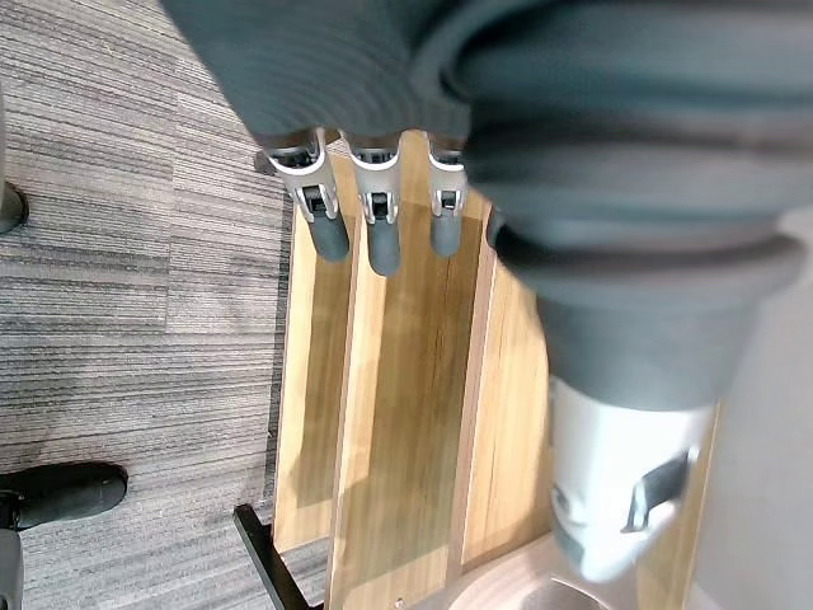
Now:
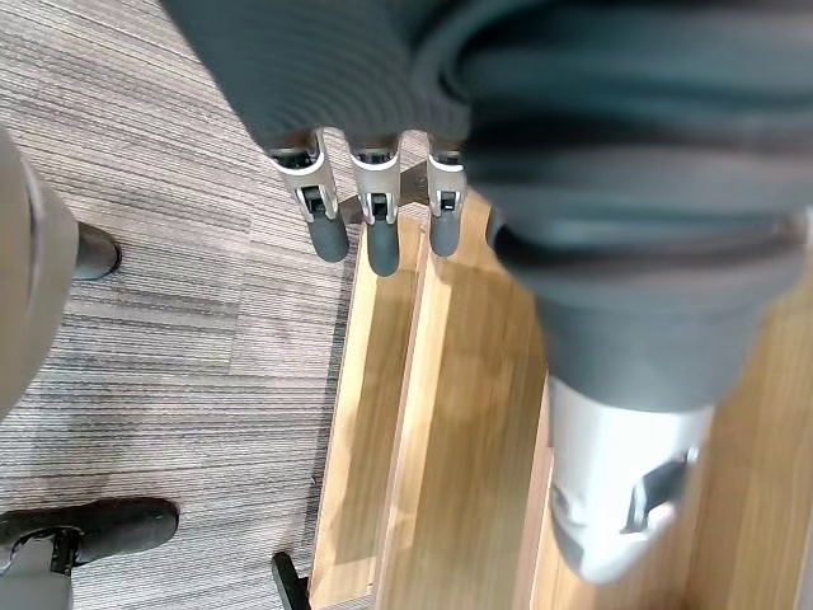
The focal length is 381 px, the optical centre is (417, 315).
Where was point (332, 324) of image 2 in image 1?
[275, 277]
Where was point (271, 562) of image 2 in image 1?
[233, 515]
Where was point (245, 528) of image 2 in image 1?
[202, 484]
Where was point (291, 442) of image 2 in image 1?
[242, 399]
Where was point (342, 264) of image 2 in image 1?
[281, 214]
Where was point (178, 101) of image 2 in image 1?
[76, 32]
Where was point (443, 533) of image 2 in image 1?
[395, 461]
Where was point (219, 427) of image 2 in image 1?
[162, 387]
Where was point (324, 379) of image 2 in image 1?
[271, 334]
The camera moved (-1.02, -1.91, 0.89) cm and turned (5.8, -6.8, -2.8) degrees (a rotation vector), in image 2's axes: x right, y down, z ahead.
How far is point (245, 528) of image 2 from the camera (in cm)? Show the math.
Same point in image 1: (202, 484)
Lens distortion: small
Without the rotation = (202, 484) rotated by (-5.8, 6.8, 2.8) degrees = (241, 511)
Shift in y = 511 - 528 = -17 px
Pixels from centre = 511 - 315 = 196 px
Depth = (focal length · move down - pixels from centre · move ahead) / shift = (381 · (-1.91) - 196 · 0.89) / (-17) = (-727.71 - 174.44) / (-17) = -902.15 / (-17) = 53.1 cm
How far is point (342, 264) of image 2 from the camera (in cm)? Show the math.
Same point in image 1: (281, 214)
Lens distortion: small
Without the rotation = (281, 214) rotated by (-5.8, 6.8, 2.8) degrees = (336, 252)
Shift in y = 252 - 264 = -12 px
Pixels from centre = 252 - 315 = -63 px
Depth = (focal length · move down - pixels from centre · move ahead) / shift = (381 · (-1.91) - (-63) · 0.89) / (-12) = (-727.71 - (-56.07)) / (-12) = -671.64 / (-12) = 56.0 cm
